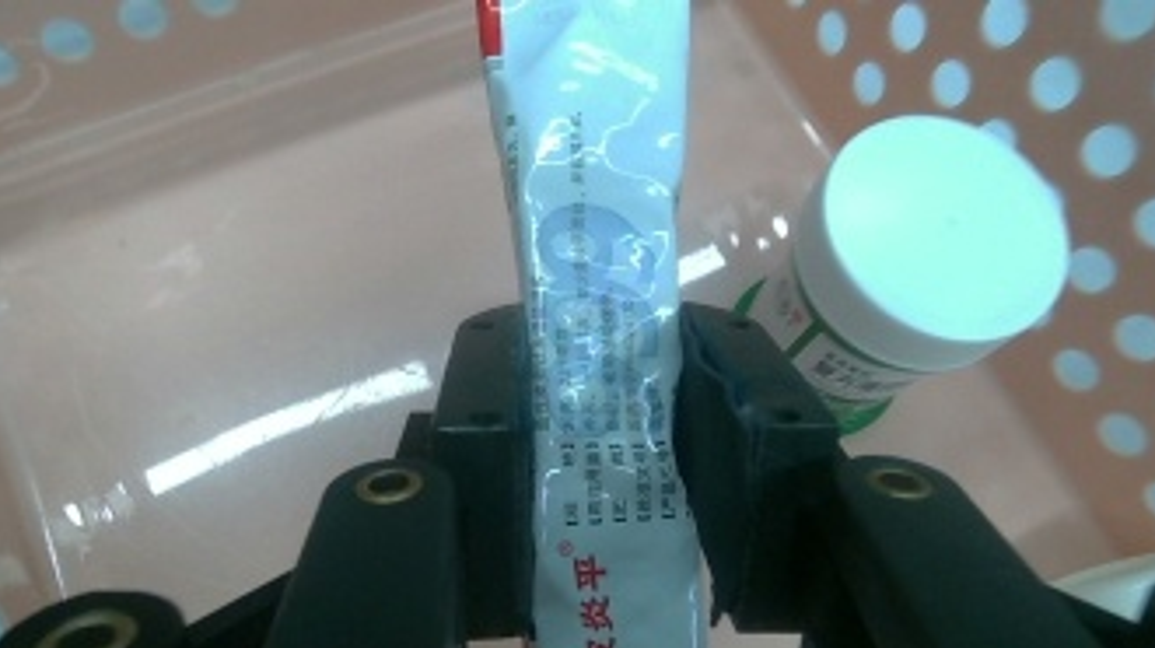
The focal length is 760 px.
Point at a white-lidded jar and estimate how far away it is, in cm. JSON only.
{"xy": [925, 267], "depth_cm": 11.5}
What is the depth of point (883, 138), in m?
0.12
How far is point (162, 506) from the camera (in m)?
0.15
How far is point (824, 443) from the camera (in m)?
0.08
